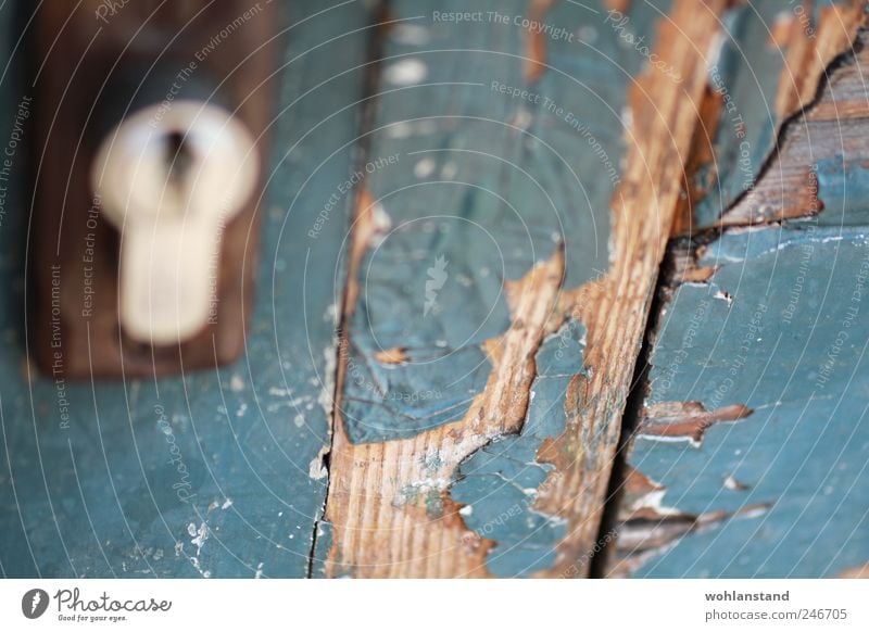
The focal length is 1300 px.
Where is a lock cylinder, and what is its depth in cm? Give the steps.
Location: (173, 210)
Endpoints: (158, 344), (186, 99)
Apparent size = √((186 - 158)² + (344 - 99)²) = 247 px
Physical size ≈ 3.2 cm
Distance from the camera = focal length · physical size / apparent size = 1300 · 3.2 / 247 = 16.8 cm
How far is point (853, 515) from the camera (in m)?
0.217
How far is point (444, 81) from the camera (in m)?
0.169
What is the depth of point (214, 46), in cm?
16.4
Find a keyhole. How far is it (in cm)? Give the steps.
Location: (178, 165)
Endpoints: (176, 130), (180, 212)
Apparent size = √((180 - 176)² + (212 - 130)²) = 82 px
Physical size ≈ 1.1 cm
Distance from the camera = focal length · physical size / apparent size = 1300 · 1.1 / 82 = 17.4 cm
